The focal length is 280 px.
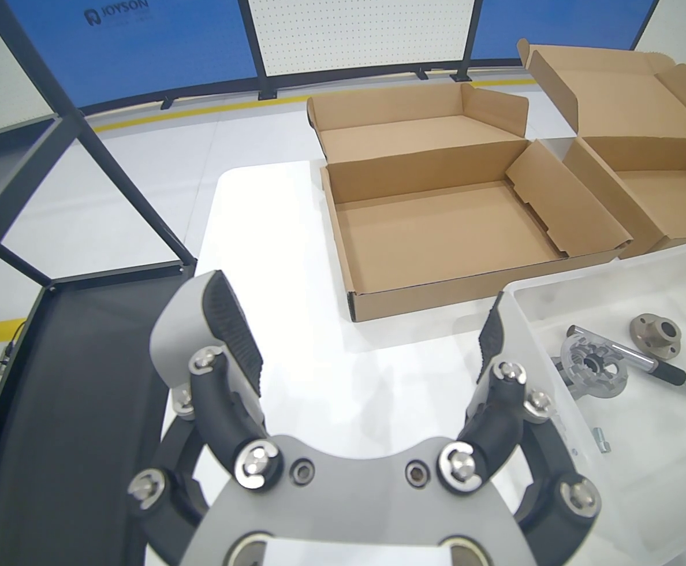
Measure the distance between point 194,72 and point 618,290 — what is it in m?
2.081

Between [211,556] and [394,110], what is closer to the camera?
[211,556]

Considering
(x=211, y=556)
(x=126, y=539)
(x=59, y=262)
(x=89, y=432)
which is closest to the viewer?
(x=211, y=556)

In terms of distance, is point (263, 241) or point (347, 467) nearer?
point (347, 467)

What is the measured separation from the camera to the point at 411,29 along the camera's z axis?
1.449 m

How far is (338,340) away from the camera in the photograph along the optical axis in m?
0.310

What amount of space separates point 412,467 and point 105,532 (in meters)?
0.457

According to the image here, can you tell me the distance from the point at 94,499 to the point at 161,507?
16.94 inches

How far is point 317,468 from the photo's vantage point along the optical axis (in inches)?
2.43

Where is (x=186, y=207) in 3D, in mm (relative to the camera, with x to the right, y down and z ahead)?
(-725, -348, 1260)

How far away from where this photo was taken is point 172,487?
0.069 meters

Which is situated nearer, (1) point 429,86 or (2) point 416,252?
(2) point 416,252

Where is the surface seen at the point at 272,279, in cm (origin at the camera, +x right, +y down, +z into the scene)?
(-9.1, -0.4, 35.8)

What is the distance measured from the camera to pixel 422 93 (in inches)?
19.33

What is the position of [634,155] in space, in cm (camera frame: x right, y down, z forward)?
(46.9, -20.6, 39.9)

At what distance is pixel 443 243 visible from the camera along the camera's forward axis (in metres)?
0.385

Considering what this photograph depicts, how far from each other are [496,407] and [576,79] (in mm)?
619

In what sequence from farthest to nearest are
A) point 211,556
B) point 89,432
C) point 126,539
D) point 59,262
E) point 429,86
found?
point 59,262, point 429,86, point 89,432, point 126,539, point 211,556

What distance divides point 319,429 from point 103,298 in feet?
1.782

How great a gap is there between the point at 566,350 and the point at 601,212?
0.642ft

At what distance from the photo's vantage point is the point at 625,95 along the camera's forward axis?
41.5 centimetres

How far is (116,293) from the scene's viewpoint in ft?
1.774

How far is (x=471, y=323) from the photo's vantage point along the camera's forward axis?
313 mm
